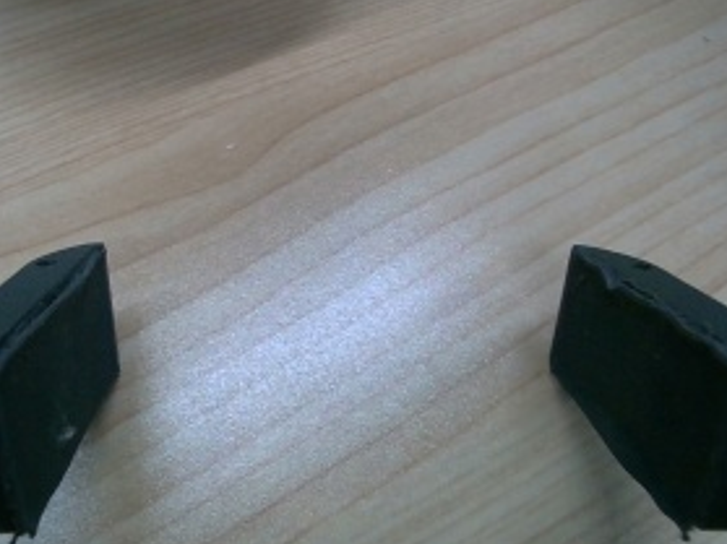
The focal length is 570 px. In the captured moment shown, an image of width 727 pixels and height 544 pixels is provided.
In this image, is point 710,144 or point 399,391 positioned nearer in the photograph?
point 399,391

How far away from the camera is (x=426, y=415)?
10.1 centimetres

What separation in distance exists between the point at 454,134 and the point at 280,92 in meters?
0.04

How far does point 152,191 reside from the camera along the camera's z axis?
0.376ft

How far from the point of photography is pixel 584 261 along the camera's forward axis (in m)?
0.09

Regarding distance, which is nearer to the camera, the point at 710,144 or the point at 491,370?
the point at 491,370

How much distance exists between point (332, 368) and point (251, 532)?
31 millimetres

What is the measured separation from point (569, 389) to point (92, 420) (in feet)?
0.28

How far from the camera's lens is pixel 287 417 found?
0.321ft

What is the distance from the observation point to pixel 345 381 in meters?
0.10

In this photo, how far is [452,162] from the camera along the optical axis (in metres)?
0.13

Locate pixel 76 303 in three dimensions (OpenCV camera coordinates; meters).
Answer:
(-0.039, 0.004, 0.073)

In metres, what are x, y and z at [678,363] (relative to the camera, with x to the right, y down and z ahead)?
(0.038, 0.011, 0.072)

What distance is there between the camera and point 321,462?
0.313 feet

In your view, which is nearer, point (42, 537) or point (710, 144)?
point (42, 537)

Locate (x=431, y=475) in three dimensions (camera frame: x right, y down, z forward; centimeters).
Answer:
(1.1, 3.5, 9.7)

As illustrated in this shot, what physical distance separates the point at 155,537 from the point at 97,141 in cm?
8.2

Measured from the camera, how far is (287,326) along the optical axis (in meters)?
0.10

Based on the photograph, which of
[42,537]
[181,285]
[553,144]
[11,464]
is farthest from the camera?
[553,144]

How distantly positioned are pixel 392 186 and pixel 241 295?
0.04m

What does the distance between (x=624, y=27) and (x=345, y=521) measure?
13.7 centimetres

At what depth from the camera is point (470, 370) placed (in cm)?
10.6

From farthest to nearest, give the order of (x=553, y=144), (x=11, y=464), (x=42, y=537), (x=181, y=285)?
1. (x=553, y=144)
2. (x=181, y=285)
3. (x=42, y=537)
4. (x=11, y=464)
